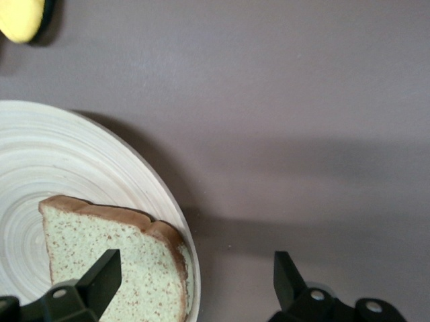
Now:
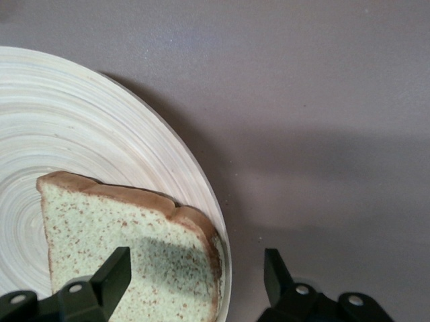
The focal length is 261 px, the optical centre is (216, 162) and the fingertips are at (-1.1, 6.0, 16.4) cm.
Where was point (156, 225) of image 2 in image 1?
[134, 237]
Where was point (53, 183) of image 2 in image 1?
[52, 206]
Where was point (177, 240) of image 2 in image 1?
[150, 249]
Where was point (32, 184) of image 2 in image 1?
[35, 206]
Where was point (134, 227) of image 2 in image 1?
[117, 239]
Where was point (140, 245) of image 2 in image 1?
[122, 254]
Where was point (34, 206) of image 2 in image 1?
[37, 226]
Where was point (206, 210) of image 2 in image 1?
[174, 223]
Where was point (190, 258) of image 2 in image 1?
[161, 264]
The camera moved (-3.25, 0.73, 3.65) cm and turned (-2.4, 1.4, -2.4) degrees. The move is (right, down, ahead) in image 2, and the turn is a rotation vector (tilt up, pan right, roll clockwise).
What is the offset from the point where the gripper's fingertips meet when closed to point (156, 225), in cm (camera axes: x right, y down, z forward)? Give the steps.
Match in image 1: (134, 237)
Lens distortion: small
With the camera's turn undone = (134, 237) rotated by (2.4, -1.4, 2.4) degrees = (125, 222)
Shift in x = 125 - 156 = -31 px
Pixels from centre = 125 - 216 = -91 px
Depth = (focal length · move right - pixels from centre · move ahead) / shift = (261 · (-3.25) - (-91) · 3.65) / (-31) = (-848.25 - (-332.15)) / (-31) = -516.1 / (-31) = 16.6 cm
Right of the camera = (x - centre x) · depth / focal length = (156 - 216) · 16.6 / 261 = -3.8 cm
Down from the camera = (y - centre y) · depth / focal length = (225 - 162) · 16.6 / 261 = 4.0 cm
From the fingertips = (right, down, depth) - fingertips = (-3.8, 4.0, 16.6) - (-1.1, 6.0, 16.4) = (-2.7, -2.0, 0.2) cm
Would the fingertips close on that exact spot? no
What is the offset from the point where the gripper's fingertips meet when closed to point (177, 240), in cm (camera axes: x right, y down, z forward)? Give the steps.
Match in image 1: (150, 249)
Lens distortion: small
With the camera's turn undone = (150, 249) rotated by (2.4, -1.4, 2.4) degrees = (141, 235)
Shift in x = 141 - 177 = -36 px
Pixels from centre = 141 - 216 = -75 px
Depth = (focal length · move right - pixels from centre · move ahead) / shift = (261 · (-3.25) - (-75) · 3.65) / (-36) = (-848.25 - (-273.75)) / (-36) = -574.5 / (-36) = 16.0 cm
Right of the camera = (x - centre x) · depth / focal length = (177 - 216) · 16.0 / 261 = -2.4 cm
Down from the camera = (y - centre y) · depth / focal length = (240 - 162) · 16.0 / 261 = 4.8 cm
From the fingertips = (right, down, depth) - fingertips = (-2.4, 4.8, 16.0) - (-1.1, 6.0, 16.4) = (-1.3, -1.2, -0.4) cm
Would the fingertips close on that exact spot? maybe
